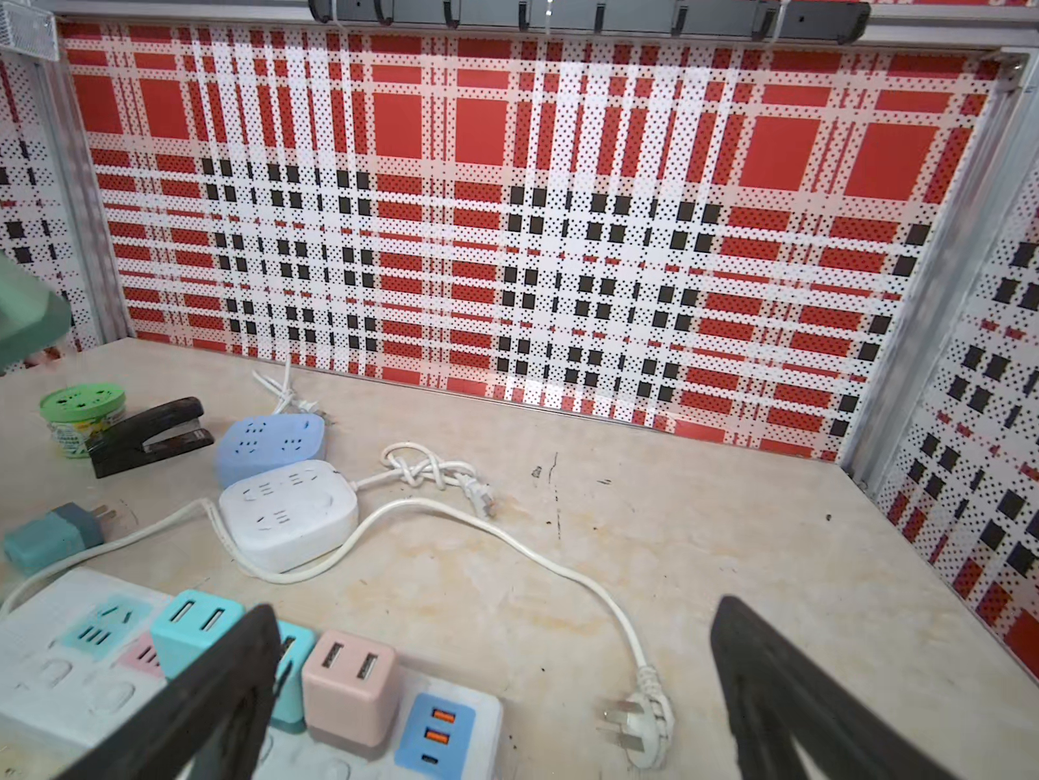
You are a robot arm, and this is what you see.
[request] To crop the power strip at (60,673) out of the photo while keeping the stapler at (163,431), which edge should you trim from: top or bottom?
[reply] Bottom
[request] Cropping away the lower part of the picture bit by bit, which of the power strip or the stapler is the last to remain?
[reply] The stapler
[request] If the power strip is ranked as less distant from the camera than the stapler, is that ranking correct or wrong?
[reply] Correct
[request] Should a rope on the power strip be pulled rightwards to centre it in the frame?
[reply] Yes
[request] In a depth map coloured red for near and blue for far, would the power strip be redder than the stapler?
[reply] Yes
